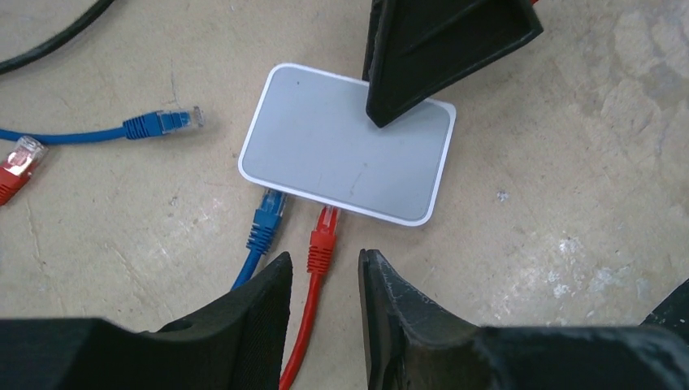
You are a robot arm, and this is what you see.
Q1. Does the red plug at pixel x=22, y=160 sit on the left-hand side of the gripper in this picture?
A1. Yes

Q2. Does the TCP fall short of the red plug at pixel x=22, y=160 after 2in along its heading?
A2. Yes

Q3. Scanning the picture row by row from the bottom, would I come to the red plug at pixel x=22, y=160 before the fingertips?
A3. No

